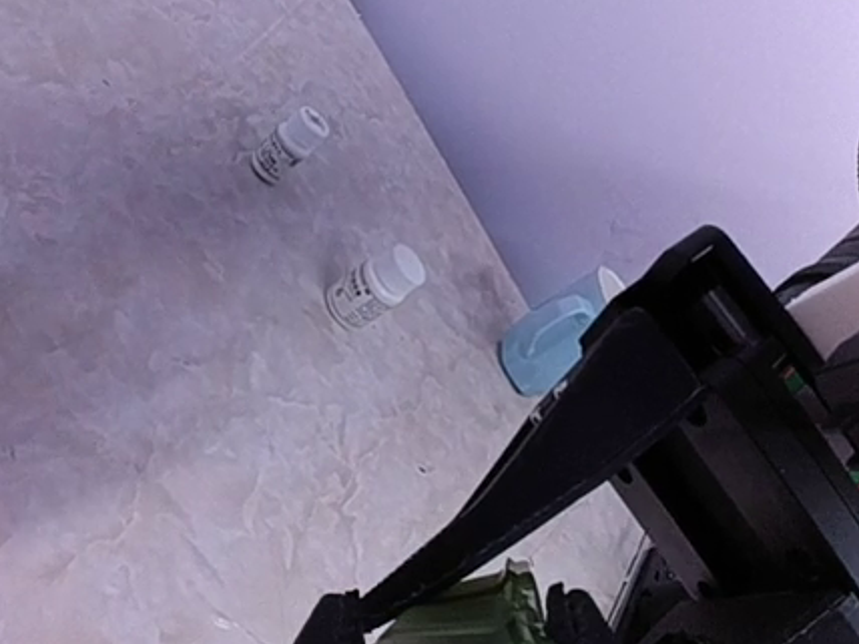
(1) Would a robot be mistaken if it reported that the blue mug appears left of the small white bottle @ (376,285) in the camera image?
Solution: yes
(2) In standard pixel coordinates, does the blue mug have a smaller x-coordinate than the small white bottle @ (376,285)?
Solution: no
